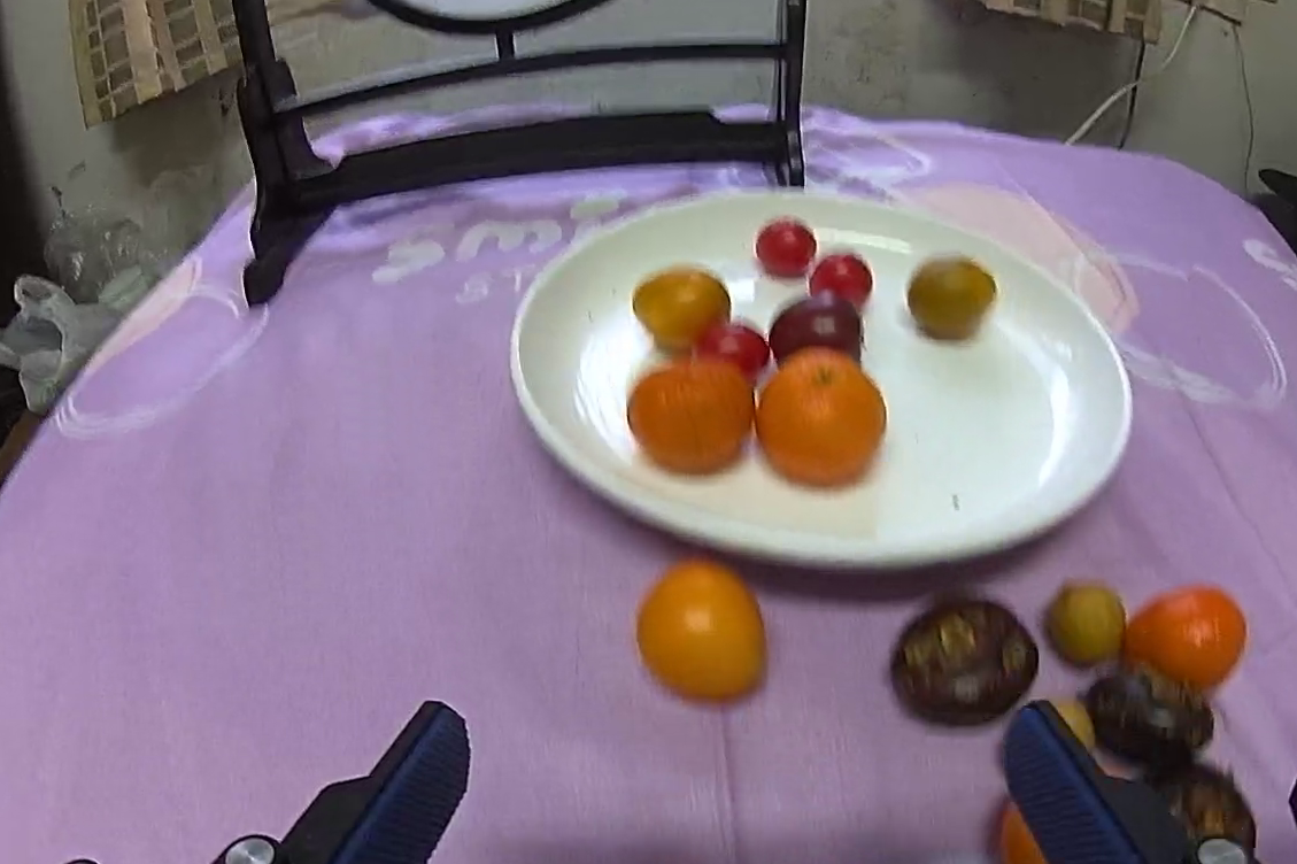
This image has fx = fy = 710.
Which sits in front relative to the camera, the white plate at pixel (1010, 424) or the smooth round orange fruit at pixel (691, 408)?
the smooth round orange fruit
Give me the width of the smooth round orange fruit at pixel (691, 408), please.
4.2 centimetres
